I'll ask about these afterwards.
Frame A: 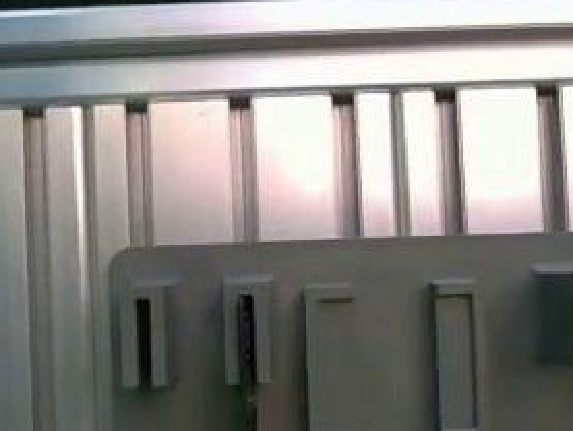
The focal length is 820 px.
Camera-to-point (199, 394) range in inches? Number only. 11.9
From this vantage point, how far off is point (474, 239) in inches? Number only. 12.1
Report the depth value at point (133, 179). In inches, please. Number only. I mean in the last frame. 12.5
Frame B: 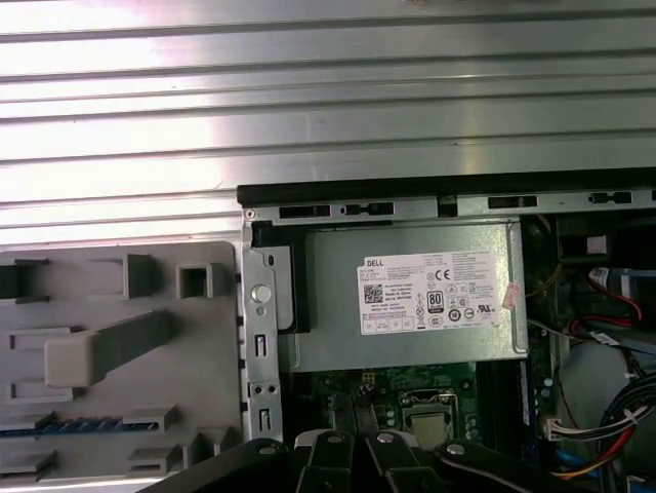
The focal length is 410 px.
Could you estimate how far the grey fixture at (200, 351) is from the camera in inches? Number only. 14.6
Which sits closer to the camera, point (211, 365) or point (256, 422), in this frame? point (256, 422)
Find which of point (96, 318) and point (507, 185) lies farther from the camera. point (96, 318)
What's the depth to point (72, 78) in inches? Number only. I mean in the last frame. 15.1
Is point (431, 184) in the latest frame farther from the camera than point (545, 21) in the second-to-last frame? No
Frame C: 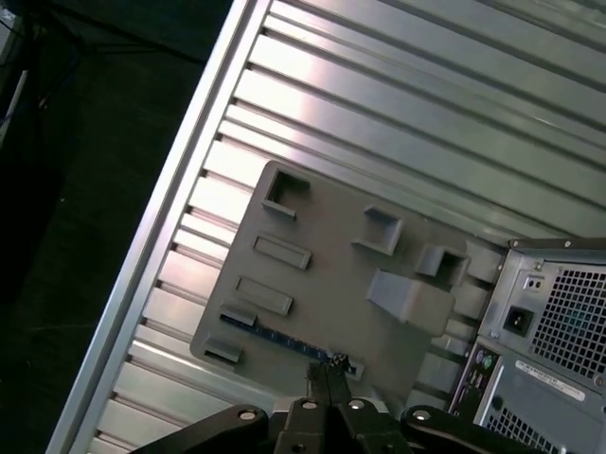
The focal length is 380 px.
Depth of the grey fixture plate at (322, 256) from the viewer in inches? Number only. 14.5
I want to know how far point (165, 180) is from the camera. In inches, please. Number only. 14.8
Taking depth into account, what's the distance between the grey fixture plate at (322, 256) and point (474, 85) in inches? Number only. 9.3
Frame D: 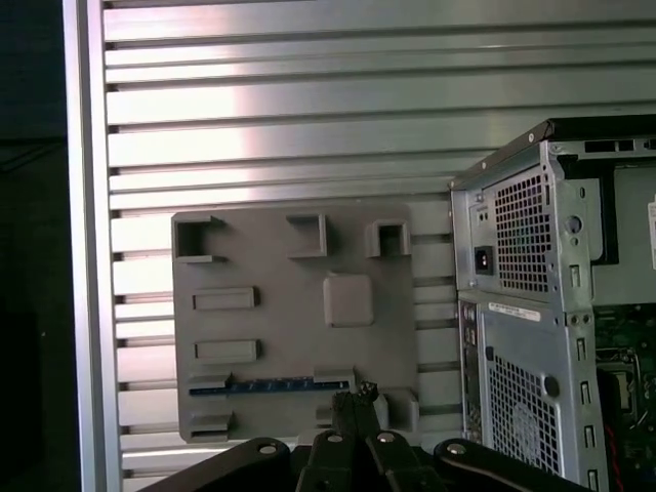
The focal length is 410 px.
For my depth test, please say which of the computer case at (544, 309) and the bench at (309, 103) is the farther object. bench
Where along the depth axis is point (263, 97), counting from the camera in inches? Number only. 15.0
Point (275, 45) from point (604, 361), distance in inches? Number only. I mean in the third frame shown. 15.1
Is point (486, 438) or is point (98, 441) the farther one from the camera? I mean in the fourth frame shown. point (98, 441)
